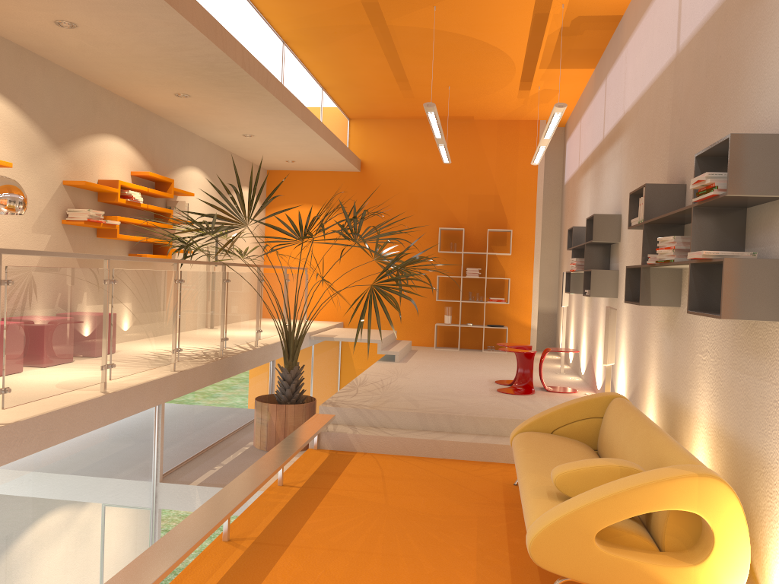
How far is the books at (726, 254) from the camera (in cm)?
310.5
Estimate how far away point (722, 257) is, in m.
3.09
